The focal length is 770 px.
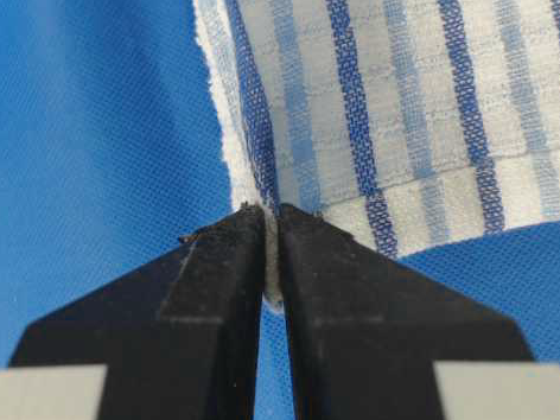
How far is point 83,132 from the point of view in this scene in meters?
0.210

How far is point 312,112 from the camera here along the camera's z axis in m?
0.197

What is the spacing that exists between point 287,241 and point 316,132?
7.4 cm

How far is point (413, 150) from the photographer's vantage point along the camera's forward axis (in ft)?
0.651

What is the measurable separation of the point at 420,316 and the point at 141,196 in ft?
0.431

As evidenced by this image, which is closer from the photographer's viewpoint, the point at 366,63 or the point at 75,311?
the point at 75,311

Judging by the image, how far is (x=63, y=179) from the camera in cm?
21.3

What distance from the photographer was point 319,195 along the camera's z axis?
0.647ft

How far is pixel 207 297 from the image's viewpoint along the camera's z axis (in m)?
0.096

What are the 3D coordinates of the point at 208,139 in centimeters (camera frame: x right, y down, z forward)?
(-1.9, -1.9, 20.5)

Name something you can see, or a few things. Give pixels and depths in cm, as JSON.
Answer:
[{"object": "towel", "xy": [428, 58], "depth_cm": 19.7}]

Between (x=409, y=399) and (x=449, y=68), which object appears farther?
(x=449, y=68)

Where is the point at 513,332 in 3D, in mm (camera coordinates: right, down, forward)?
(26, 14, 85)

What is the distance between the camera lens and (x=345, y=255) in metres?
0.116

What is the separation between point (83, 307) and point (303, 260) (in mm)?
35

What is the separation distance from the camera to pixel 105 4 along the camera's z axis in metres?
0.204

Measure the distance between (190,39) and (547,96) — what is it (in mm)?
93
